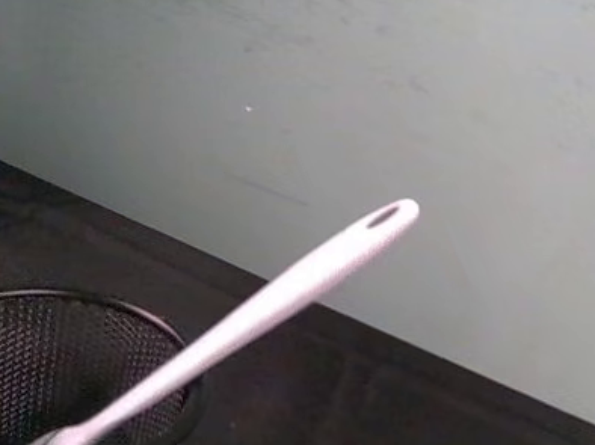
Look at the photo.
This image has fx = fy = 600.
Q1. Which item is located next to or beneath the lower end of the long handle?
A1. A round mesh container is located at the lower end of the handle.

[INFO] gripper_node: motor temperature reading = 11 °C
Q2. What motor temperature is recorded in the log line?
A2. The recorded motor temperature is 11 °C.

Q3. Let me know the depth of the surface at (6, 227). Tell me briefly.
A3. Maybe 43.3 cm.

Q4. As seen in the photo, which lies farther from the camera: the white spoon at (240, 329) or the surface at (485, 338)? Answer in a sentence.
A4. That would be the surface at (485, 338).

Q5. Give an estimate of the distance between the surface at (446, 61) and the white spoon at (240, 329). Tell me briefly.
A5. Somewhere around 55.3 cm.

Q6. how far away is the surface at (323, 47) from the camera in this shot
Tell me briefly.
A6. About 70.4 cm.

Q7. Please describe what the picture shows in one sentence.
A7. The picture shows a long white handle with a hole near its end extending from a dark mesh container, with a dark surface and a plain grey area behind it.

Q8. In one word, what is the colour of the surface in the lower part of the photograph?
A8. Black

